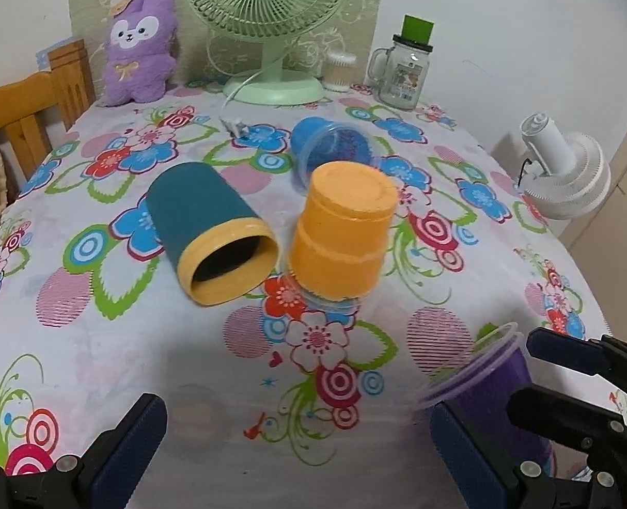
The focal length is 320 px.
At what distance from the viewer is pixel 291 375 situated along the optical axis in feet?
0.60

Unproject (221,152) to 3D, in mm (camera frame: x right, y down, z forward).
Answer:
(-104, -121, 344)

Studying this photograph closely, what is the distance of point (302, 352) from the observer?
7.60 inches

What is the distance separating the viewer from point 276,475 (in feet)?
0.46

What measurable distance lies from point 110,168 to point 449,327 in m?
0.39

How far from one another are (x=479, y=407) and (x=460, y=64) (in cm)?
76.6

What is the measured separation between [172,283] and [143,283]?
2.3cm

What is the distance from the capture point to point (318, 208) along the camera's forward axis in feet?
0.59

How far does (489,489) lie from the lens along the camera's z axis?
58 millimetres

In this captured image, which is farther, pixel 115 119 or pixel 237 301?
pixel 115 119

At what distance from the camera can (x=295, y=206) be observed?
29.0 centimetres

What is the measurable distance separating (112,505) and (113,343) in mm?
149

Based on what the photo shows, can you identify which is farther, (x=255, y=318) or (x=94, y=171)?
(x=94, y=171)

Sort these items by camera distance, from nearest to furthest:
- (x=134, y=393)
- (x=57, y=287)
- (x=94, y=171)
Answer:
(x=134, y=393)
(x=57, y=287)
(x=94, y=171)

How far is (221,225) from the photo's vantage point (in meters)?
0.18

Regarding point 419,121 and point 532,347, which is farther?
point 419,121

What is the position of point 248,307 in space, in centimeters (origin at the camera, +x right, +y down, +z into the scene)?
(-4.4, 3.6, 21.0)

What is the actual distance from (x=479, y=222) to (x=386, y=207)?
0.21 m

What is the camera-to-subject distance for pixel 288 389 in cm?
17.5

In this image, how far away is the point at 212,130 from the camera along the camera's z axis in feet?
1.25

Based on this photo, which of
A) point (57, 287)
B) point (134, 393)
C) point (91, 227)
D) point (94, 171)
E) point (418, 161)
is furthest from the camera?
point (418, 161)

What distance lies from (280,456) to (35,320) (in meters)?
0.21

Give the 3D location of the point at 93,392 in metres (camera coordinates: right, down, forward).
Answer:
(-0.138, 0.081, 0.150)
